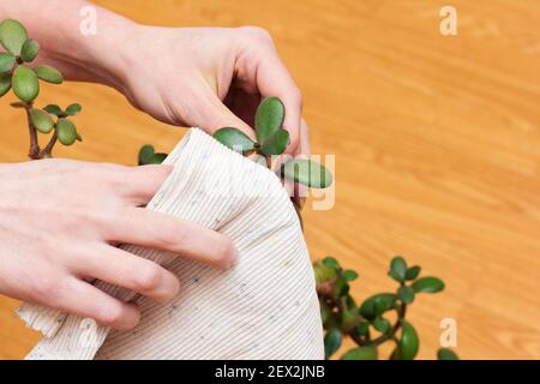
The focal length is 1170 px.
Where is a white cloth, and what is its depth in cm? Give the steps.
Position in the image: (210, 294)
Edge pixels: (28, 357), (294, 217)
Apparent size = sqrt((294 - 28)^2 + (357 - 217)^2) = 301 px
True size: about 18.0 cm
Depth = focal length * true size / apparent size = 1170 * 18.0 / 301 = 70.0 cm
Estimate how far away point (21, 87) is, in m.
0.74
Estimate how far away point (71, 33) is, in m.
0.86
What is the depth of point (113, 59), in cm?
86.1
